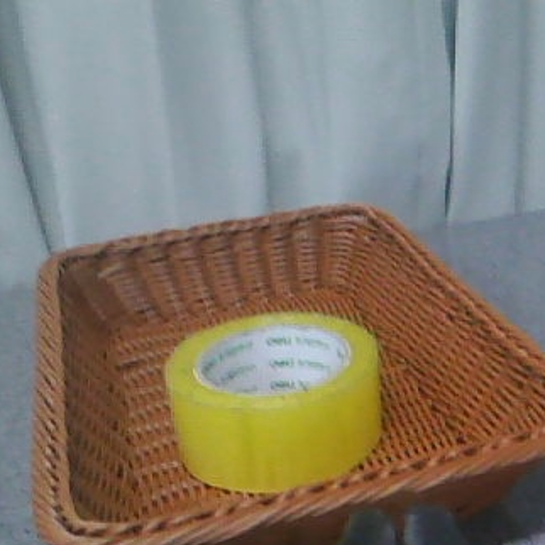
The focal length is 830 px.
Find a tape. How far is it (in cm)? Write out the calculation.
Location: (295, 364)
Edge pixels: (172, 419), (378, 385)
Span in the image = sqrt((378 - 172)**2 + (419 - 385)**2) = 209 px
True span ~ 10.5 cm
Depth = focal length * true span / span in the image = 830 * 10.5 / 209 = 41.7 cm
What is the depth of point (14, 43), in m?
0.607
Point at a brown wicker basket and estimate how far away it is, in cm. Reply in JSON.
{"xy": [479, 405], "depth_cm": 45.1}
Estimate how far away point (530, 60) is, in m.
0.739
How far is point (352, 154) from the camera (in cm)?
71.1
